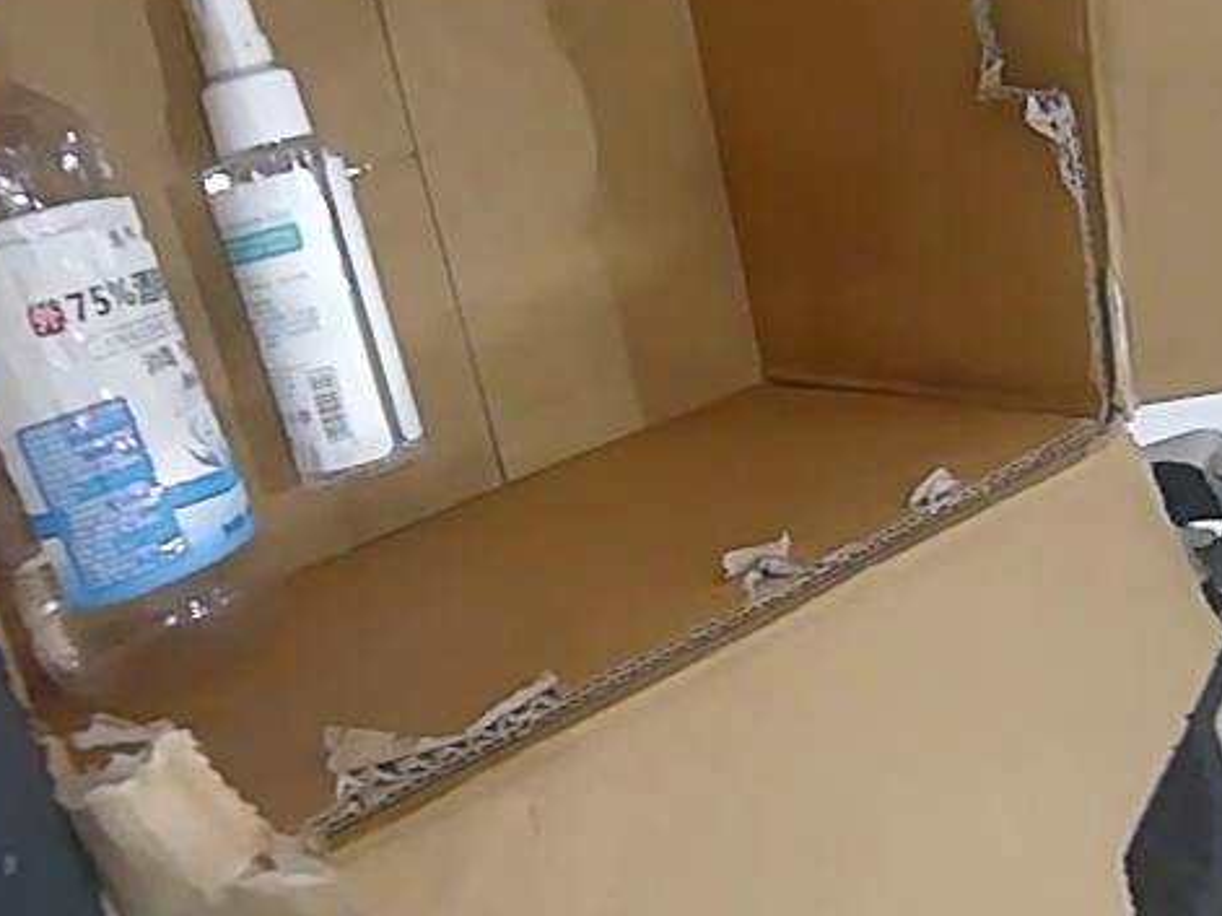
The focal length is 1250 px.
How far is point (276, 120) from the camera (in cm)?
32.6
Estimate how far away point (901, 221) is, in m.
0.38
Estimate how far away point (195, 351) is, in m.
0.35
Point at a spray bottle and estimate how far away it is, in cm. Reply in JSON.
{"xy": [291, 255], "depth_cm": 33.4}
